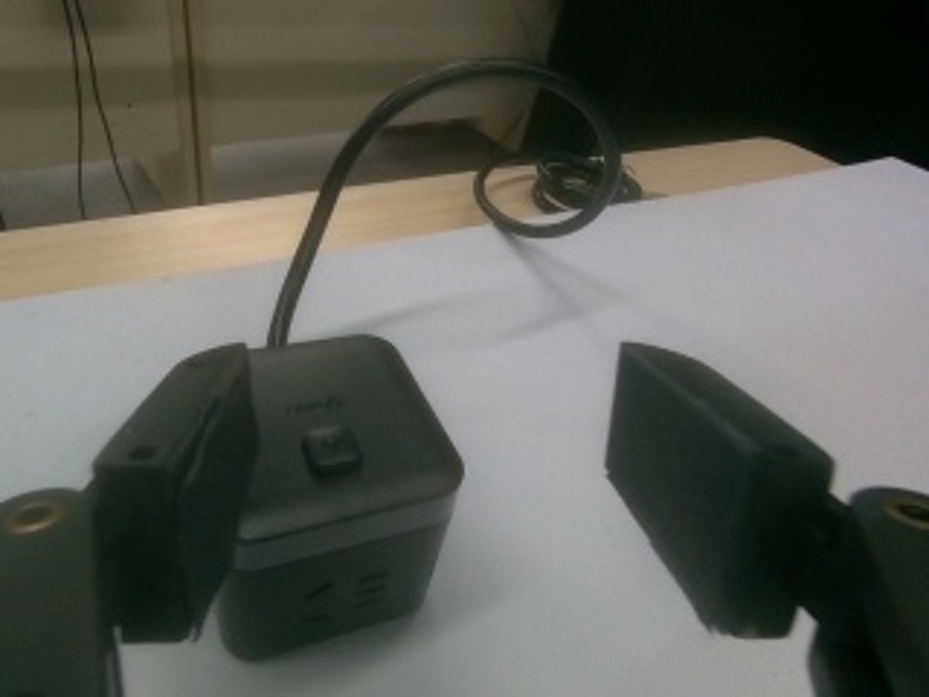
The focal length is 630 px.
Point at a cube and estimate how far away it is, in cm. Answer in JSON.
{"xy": [344, 480], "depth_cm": 14.2}
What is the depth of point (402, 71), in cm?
145.2
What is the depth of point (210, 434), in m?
0.082
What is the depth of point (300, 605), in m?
0.154
